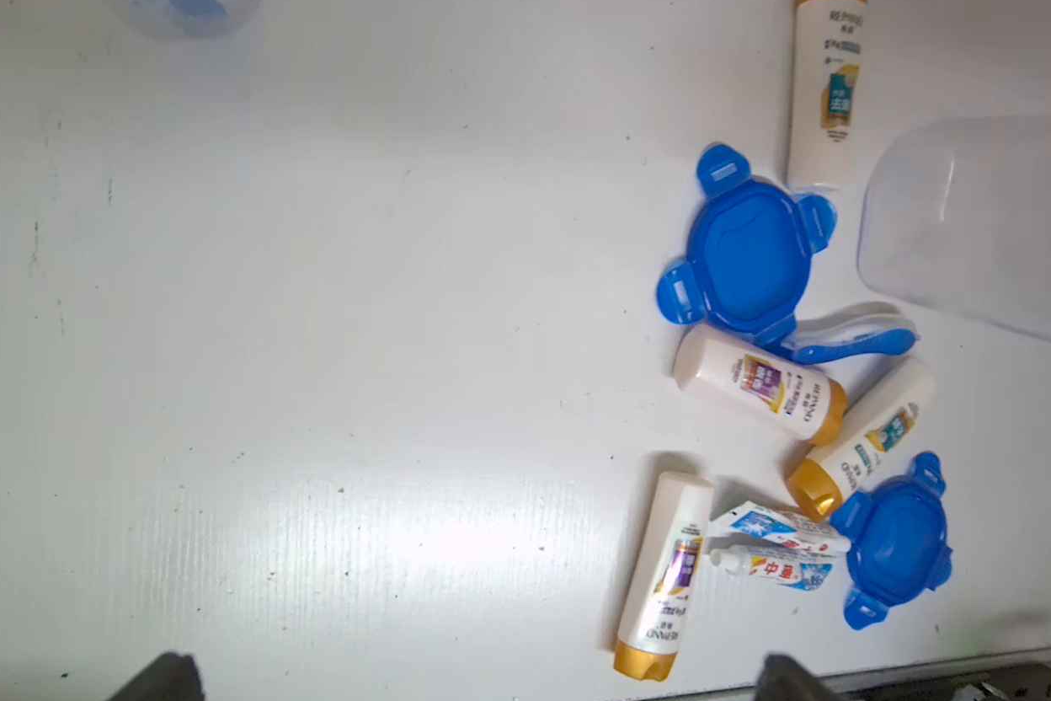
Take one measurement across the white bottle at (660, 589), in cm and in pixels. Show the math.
Actual size ≈ 11.9 cm
Edges: (637, 679), (690, 475)
Size in the image = √((690 - 637)² + (679 - 475)²) = 211 px
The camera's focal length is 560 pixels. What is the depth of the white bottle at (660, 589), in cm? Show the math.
Depth = focal length · actual size / size in the image = 560 · 11.9 / 211 = 31.6 cm
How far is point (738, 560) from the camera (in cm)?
36.3
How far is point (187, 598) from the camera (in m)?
0.287
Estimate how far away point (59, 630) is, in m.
0.273
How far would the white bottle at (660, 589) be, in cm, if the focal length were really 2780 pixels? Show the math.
Depth = focal length · actual size / size in the image = 2780 · 11.9 / 211 = 156.8 cm
